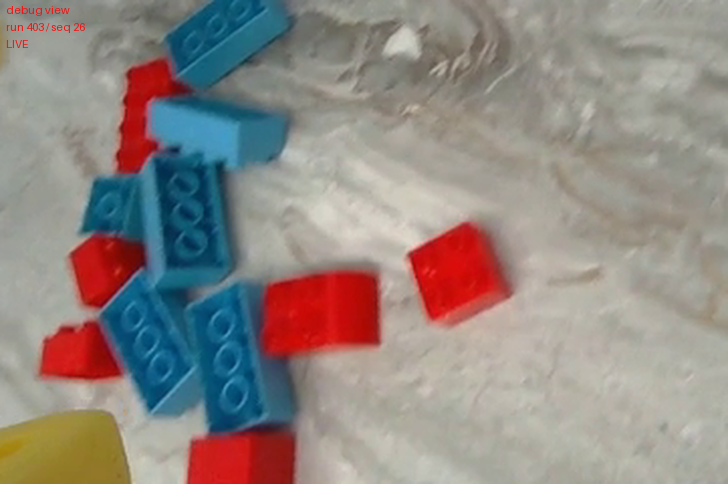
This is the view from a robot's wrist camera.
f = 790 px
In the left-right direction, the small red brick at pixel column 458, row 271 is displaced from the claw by 0.009 metres to the left.
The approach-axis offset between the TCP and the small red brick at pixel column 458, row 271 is 0.194 metres.
